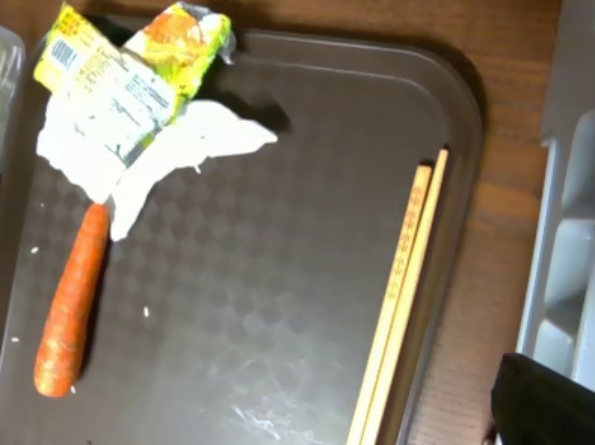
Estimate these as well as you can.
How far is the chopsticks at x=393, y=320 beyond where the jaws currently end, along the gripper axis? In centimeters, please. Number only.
14.4
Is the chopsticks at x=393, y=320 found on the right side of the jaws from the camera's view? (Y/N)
Y
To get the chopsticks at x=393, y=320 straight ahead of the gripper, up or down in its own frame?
down
